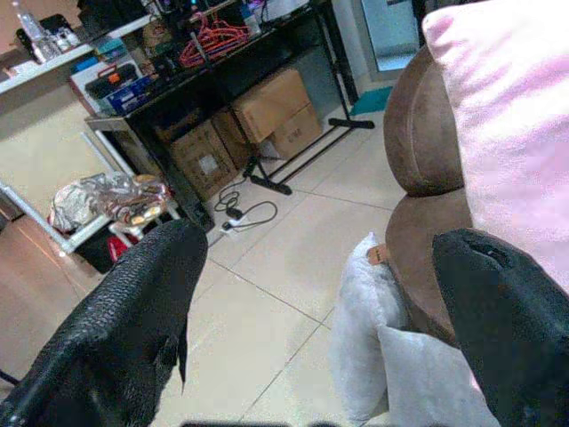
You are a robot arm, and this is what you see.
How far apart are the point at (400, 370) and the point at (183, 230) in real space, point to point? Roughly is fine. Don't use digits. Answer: six hundred thirty-one millimetres
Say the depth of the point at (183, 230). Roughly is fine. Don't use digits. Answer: eighty-eight millimetres
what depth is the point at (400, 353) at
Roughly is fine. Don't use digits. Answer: six hundred twenty-six millimetres
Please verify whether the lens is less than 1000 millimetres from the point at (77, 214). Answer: no
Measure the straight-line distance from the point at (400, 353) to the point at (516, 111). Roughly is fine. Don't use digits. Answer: four hundred eighty millimetres
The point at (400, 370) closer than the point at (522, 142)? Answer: no
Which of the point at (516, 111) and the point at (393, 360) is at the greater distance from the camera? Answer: the point at (393, 360)
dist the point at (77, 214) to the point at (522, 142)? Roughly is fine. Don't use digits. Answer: two thousand one hundred thirty-one millimetres
